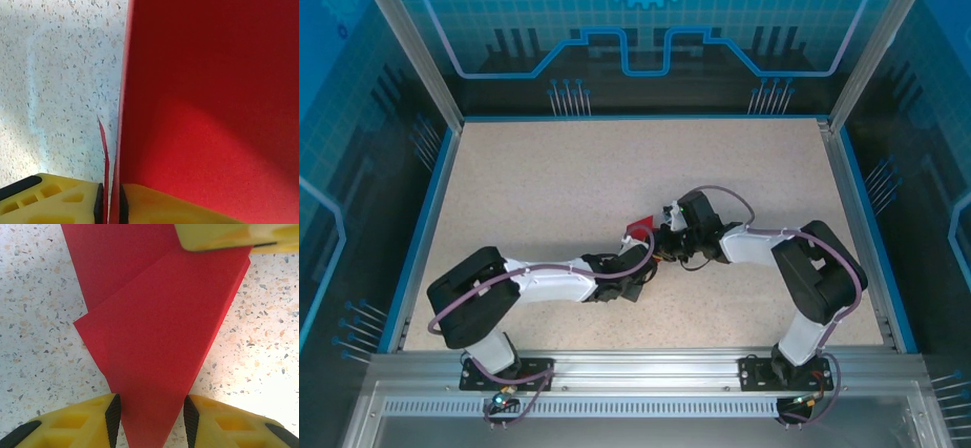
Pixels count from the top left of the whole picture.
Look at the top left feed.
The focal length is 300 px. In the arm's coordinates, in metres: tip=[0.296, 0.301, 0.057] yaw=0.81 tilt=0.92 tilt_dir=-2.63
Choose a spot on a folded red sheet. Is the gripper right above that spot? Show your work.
Folded red sheet: at (226, 69)
Where the gripper would land: (190, 159)
Offset right in the picture ~ 0.012 m
Offset up in the picture ~ 0.037 m
Picture right, in the arm's axes = (cos(yaw), sin(yaw)) = (cos(0.81), sin(0.81)) = (0.689, 0.724)
Picture up, in the arm's axes = (-sin(yaw), cos(yaw)) = (-0.724, 0.689)
Move = offset right * picture right + offset up * picture up = 0.012 * (0.689, 0.724) + 0.037 * (-0.724, 0.689) = (-0.019, 0.034) m
Target = tip + move = (0.296, 0.301) + (-0.019, 0.034) = (0.277, 0.335) m
Length of the move = sqrt((-0.019)**2 + 0.034**2) = 0.039 m
Lined up (within 0.02 m)? 0.039 >= 0.02, so no
